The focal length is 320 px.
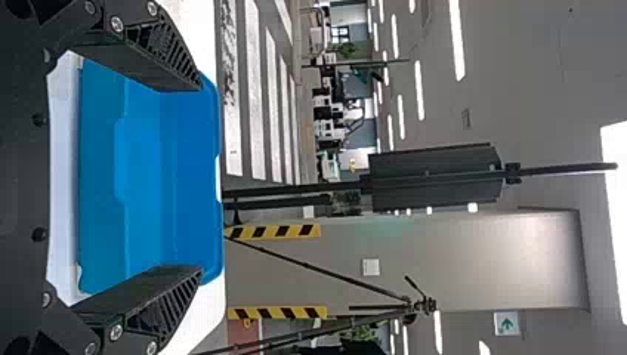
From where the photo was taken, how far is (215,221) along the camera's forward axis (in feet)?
1.748

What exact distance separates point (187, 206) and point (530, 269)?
2.603 metres

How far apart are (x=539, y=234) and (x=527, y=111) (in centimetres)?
124.3

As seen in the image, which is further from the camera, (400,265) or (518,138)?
(518,138)

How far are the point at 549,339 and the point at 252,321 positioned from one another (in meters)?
2.565

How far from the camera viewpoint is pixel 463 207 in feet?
15.317

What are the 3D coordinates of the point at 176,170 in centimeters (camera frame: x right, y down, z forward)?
(-23.6, -0.9, 53.3)

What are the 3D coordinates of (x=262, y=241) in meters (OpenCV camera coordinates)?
(-0.448, 0.527, 2.567)

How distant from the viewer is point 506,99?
10.997 ft

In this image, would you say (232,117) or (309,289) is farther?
(232,117)

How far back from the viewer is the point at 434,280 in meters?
2.405

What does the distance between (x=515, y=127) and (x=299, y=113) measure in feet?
16.262

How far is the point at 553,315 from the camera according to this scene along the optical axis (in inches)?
105.38

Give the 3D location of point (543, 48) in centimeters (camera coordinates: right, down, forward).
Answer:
(188.8, -107.6, 267.2)

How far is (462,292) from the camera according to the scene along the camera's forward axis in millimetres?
2379

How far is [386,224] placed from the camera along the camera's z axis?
2470 millimetres

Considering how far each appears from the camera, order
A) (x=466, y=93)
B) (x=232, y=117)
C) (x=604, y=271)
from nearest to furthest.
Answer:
1. (x=604, y=271)
2. (x=232, y=117)
3. (x=466, y=93)

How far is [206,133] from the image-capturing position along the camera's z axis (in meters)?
0.549

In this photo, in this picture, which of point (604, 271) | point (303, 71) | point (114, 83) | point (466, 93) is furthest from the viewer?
point (303, 71)

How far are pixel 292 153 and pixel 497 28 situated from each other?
377.1 cm

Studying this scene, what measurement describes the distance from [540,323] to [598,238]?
115.0 cm

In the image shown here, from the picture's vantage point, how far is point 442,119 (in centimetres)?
557.4

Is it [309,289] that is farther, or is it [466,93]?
[466,93]
